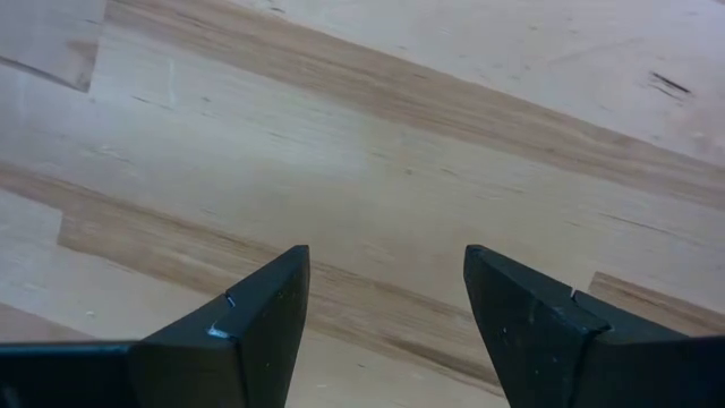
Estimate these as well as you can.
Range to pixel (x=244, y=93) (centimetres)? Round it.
12 cm
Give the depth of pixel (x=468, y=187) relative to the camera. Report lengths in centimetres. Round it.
12 cm
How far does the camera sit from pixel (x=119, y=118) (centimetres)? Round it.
13 cm
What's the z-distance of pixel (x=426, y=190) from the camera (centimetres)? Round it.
12 cm
